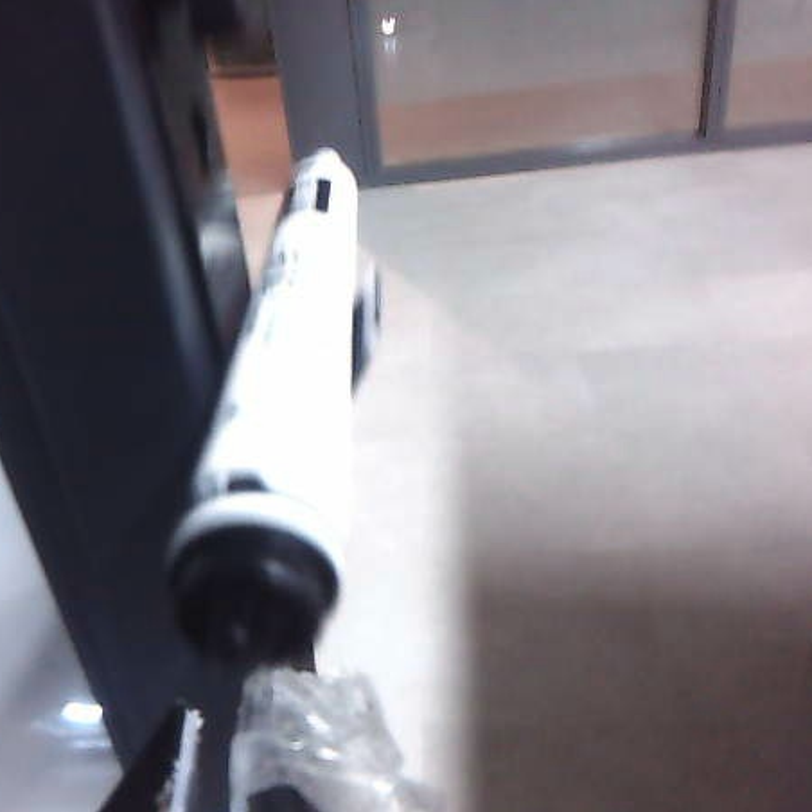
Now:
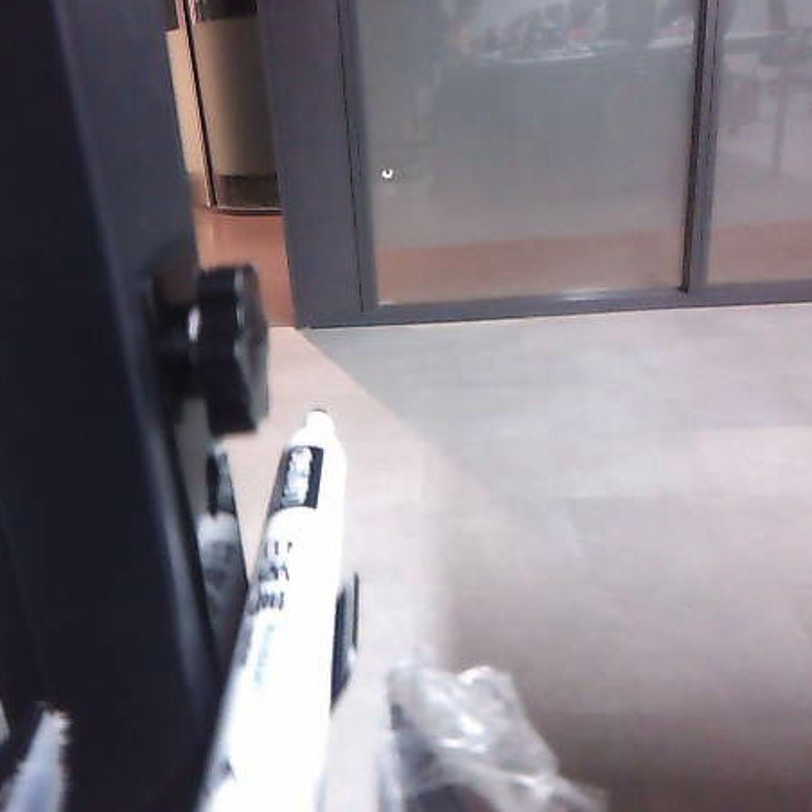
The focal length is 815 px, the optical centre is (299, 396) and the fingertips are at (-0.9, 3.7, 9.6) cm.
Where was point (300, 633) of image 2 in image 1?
[316, 304]
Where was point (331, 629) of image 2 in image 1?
[349, 326]
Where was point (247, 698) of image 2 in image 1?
[255, 353]
